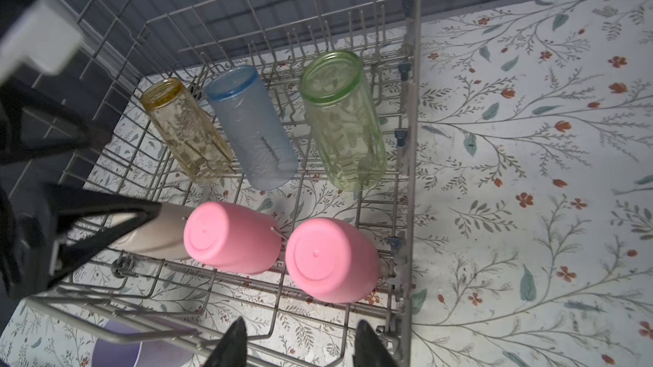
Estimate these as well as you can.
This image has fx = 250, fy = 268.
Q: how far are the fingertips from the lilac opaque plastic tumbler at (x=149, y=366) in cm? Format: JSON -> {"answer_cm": 29.3}
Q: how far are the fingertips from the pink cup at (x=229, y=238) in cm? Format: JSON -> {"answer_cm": 17.0}
